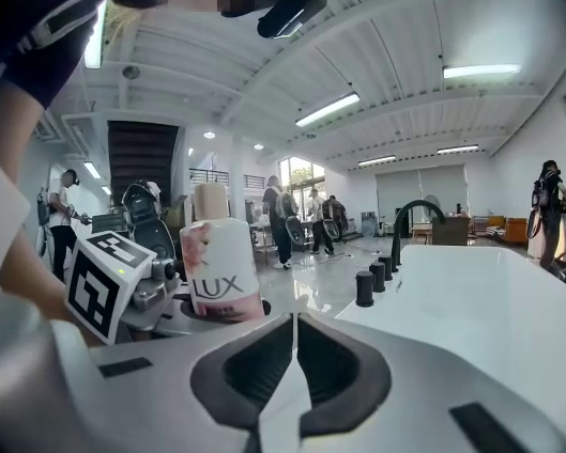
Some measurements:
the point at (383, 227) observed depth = 5.0 meters
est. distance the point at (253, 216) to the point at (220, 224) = 3.5 meters
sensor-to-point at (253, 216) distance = 3.6 meters
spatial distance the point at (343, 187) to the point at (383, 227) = 2.0 meters
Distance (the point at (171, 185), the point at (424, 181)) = 7.2 meters
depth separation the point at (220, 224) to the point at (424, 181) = 3.9 meters
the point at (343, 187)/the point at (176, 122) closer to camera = The point at (176, 122)
